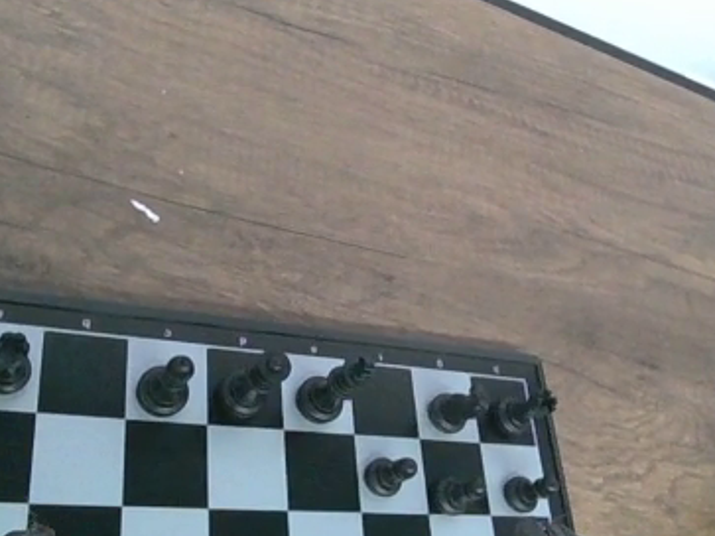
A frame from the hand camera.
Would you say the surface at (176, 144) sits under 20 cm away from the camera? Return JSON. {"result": false}
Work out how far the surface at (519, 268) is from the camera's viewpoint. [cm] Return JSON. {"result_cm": 43.4}
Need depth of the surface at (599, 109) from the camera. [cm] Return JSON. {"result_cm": 53.9}
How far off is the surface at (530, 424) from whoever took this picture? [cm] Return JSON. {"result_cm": 36.5}
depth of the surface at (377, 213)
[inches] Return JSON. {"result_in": 15.8}
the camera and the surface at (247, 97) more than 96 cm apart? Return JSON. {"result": false}
